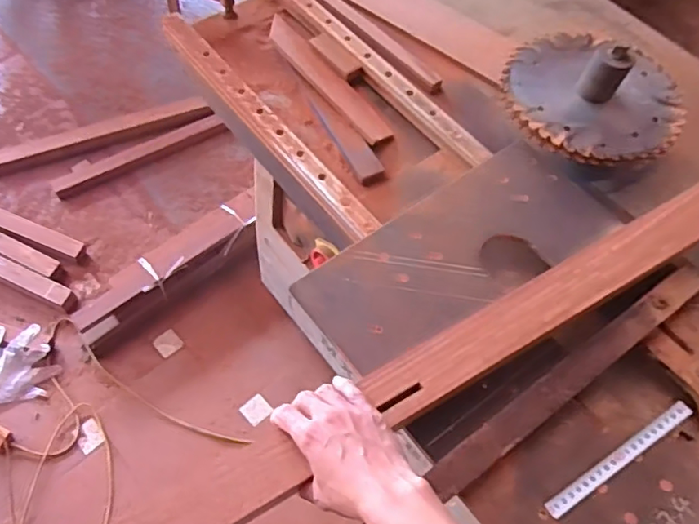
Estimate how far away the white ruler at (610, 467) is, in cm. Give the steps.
Edge pixels: (548, 514), (688, 405)
Physical span ≈ 18.2 cm
Apparent span = √((688 - 548)² + (514 - 405)²) = 177 px
Focal length ≈ 570 px
Depth = focal length · physical span / apparent span = 570 · 18.2 / 177 = 58.6 cm
